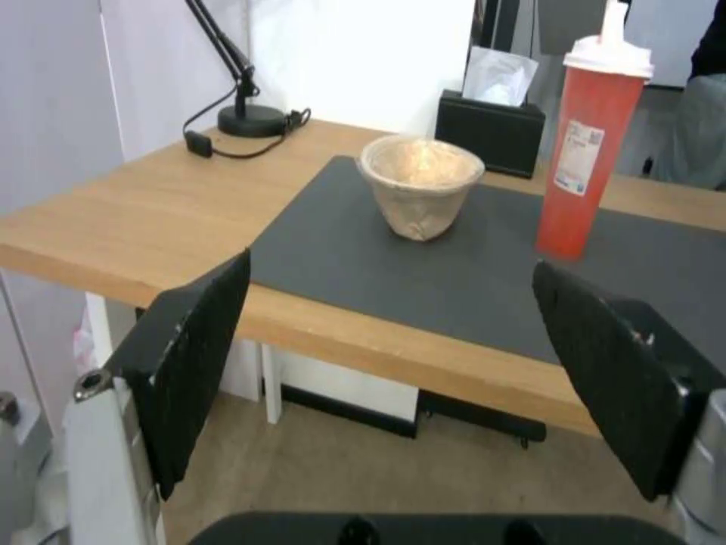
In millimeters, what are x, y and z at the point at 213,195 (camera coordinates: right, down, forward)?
(-208, -84, 512)

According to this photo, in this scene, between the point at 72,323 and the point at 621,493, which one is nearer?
the point at 72,323

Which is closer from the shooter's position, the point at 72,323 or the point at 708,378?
the point at 708,378

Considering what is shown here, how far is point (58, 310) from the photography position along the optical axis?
0.901 m

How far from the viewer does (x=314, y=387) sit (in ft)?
4.236

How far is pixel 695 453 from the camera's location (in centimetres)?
7.3

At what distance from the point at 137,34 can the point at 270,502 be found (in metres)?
1.023

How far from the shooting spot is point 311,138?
78.9 cm

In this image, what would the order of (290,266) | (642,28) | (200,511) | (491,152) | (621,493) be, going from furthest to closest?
1. (642,28)
2. (621,493)
3. (200,511)
4. (491,152)
5. (290,266)

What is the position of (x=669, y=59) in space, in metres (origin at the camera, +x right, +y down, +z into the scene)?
(2.018, -1.067, 2.395)

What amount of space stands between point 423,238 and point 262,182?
0.879 ft

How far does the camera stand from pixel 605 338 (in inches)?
3.70

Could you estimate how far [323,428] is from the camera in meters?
1.264

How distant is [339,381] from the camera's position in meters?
1.259

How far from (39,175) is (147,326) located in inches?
39.50

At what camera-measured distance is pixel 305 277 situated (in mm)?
377

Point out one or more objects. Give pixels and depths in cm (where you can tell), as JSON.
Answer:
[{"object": "red drink cup", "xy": [594, 147], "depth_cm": 40.3}, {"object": "beige pulp bowl", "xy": [421, 181]}]

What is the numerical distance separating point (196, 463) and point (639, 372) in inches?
50.53
